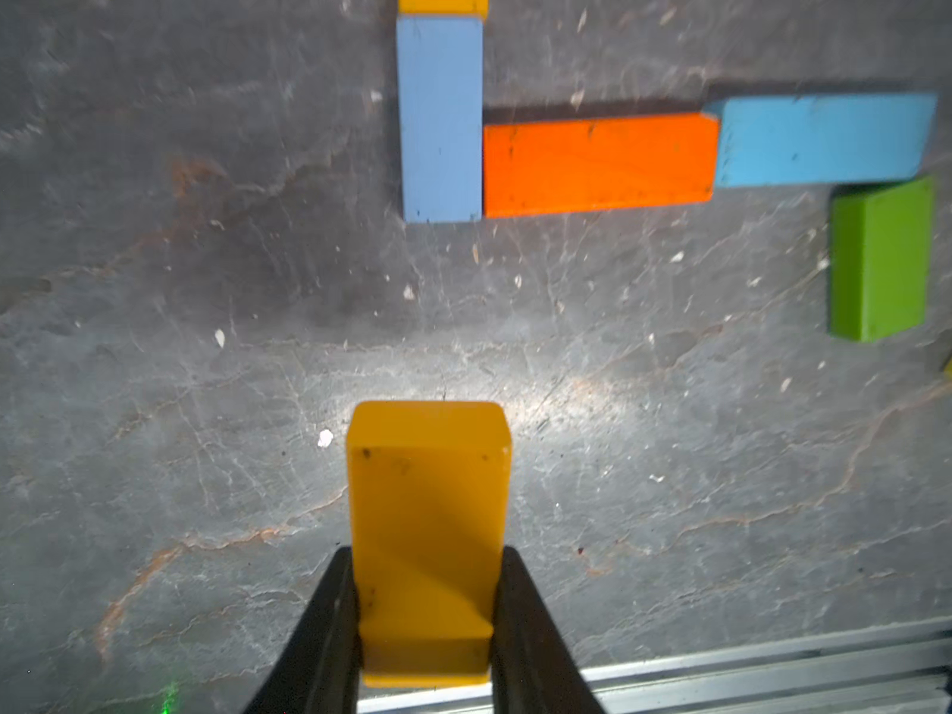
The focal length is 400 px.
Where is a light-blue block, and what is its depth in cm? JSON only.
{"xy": [437, 43], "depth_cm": 13.1}
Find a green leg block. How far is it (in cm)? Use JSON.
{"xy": [881, 219], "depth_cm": 16.3}
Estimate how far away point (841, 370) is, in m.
0.197
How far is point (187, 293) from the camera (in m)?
0.158
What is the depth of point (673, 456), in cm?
20.0
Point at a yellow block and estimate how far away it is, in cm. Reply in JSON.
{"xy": [429, 452], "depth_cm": 7.0}
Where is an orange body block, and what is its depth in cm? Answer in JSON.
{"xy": [595, 165], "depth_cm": 14.7}
